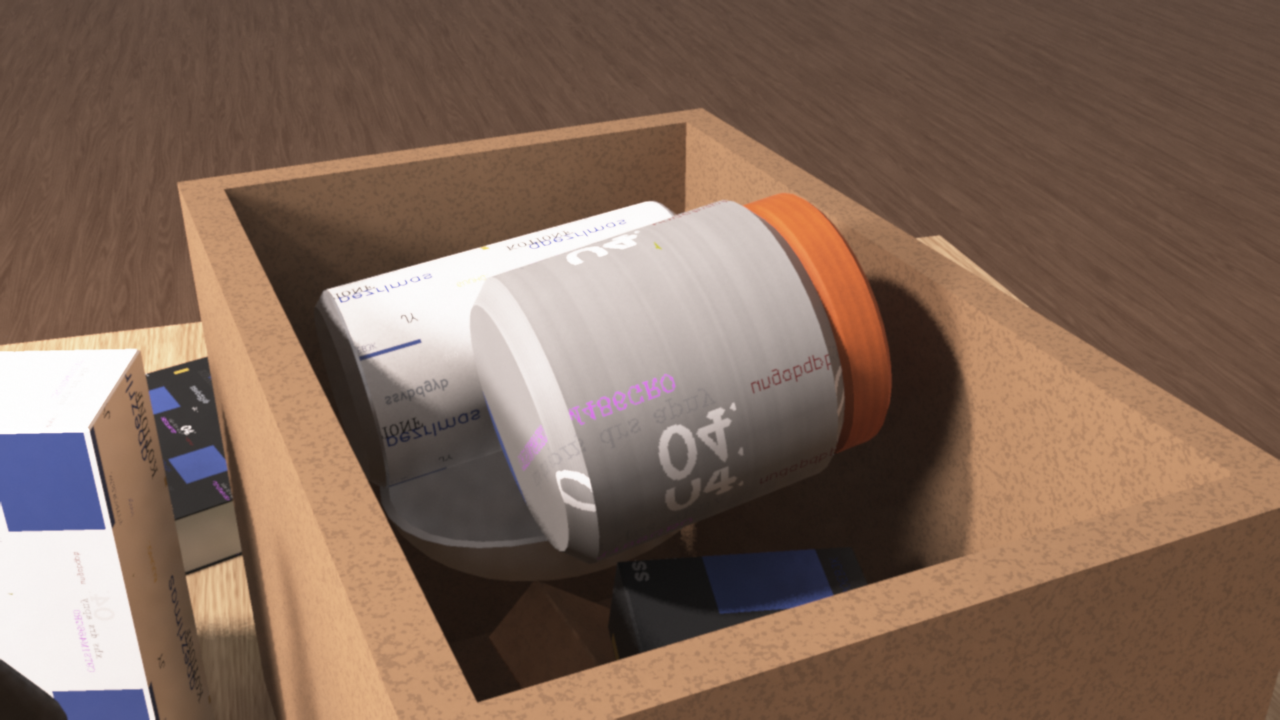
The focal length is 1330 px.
Question: What's the as-the-crow-flies distance from point (1161, 503) to the jar seen at (679, 369)? Use a full sentence.
Answer: The distance of point (1161, 503) from the jar seen at (679, 369) is about 11.6 cm.

Question: Is point (319, 163) nearer the camera than the jar seen at (679, 369), or is it the reverse? Use a full sentence.
Answer: Measured from the camera, the closer of point (319, 163) and the jar seen at (679, 369) is the jar seen at (679, 369).

Question: Based on this photo, what's the distance between point (319, 163) and point (521, 711)? Use a full sentence.
Answer: The direct distance between point (319, 163) and point (521, 711) works out to 29.2 cm.

Question: What is the depth value of point (521, 711)? Use a full sentence.
Answer: The photo places point (521, 711) at a depth of 22.7 cm.

Question: Estimate how far from the lens point (1023, 452) is. Use a full sentence.
Answer: Looking through the camera, point (1023, 452) is about 35.9 cm away.

Question: How far do you reckon point (1023, 452) is from point (117, 208)? Use a full sentence.
Answer: The segment joining point (1023, 452) and point (117, 208) has a length of 269.9 cm.

Question: Seen from the camera, which is farther off, point (1161, 503) or point (117, 208)? Use a full sentence.
Answer: Of point (1161, 503) and point (117, 208), the one with the larger depth is point (117, 208).

